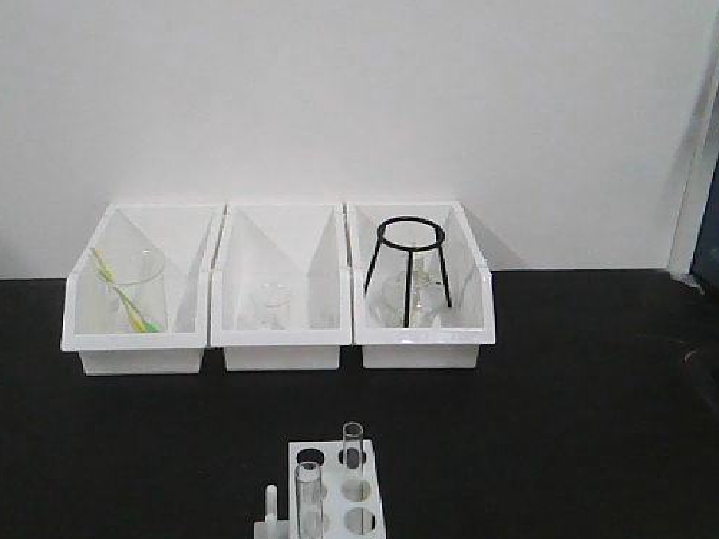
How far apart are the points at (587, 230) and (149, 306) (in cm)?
60.7
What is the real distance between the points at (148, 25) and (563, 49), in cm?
51.3
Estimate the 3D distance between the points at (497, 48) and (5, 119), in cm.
63.1
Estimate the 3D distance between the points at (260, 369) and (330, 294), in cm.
17.8
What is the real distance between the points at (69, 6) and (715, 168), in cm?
84.2
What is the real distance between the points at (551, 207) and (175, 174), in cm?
51.2
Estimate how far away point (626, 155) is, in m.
0.950
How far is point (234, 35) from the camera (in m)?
0.864
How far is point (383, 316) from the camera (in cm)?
89.8
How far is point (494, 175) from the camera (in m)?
0.942
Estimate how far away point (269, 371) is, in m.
0.803
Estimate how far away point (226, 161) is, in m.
0.930
